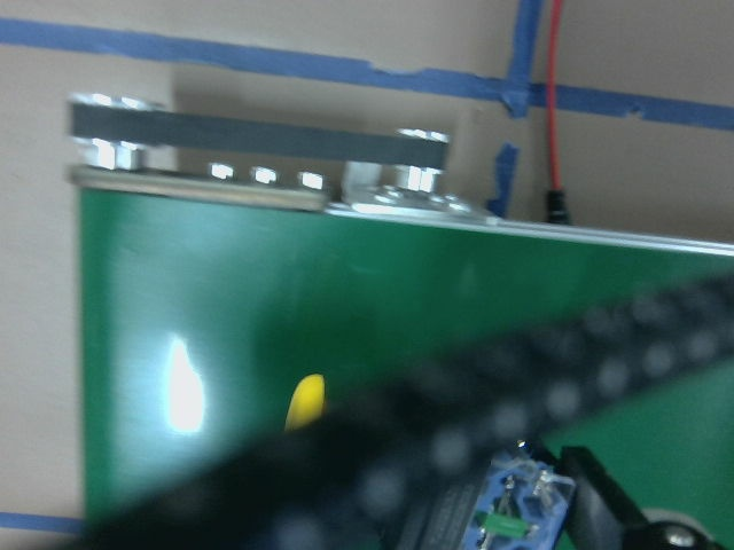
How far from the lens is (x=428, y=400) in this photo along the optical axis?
108mm

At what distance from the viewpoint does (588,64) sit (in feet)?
0.73

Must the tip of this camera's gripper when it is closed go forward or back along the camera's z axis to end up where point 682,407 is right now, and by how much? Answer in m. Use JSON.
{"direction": "forward", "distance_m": 0.032}

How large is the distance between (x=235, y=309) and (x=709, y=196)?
21.4cm

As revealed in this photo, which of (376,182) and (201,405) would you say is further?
(376,182)

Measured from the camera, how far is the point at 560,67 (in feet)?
0.73

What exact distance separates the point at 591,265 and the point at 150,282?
0.14 meters

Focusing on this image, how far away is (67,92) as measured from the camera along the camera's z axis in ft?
0.72

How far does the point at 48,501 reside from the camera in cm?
27.2

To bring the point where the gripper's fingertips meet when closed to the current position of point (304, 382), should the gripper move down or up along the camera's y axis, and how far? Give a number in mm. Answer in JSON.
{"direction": "up", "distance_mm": 22}

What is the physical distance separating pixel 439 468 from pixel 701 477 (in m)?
0.15

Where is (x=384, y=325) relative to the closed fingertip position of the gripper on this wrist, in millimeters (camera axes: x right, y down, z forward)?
(-8, -41, 17)

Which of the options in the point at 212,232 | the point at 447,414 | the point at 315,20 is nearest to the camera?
the point at 447,414

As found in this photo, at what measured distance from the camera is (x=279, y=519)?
0.294 ft

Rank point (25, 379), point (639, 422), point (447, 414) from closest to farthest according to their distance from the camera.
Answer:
point (447, 414) < point (639, 422) < point (25, 379)

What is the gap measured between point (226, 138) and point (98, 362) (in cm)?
8.6

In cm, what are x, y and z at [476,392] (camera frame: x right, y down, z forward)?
(2.2, 2.4, 11.1)

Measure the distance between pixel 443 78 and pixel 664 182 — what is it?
0.363ft

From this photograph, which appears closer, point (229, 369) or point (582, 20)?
point (229, 369)

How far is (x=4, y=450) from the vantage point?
0.26m

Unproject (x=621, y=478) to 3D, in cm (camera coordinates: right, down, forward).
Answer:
(9.4, 7.6, 19.9)

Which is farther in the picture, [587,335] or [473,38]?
[473,38]

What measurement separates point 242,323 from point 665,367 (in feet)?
0.40

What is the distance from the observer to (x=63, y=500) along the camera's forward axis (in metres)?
0.27

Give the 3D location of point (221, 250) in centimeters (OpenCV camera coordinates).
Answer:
(-4.7, -0.8, 16.8)

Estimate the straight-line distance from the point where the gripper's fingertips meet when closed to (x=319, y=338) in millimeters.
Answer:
50

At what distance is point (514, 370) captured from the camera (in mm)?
116
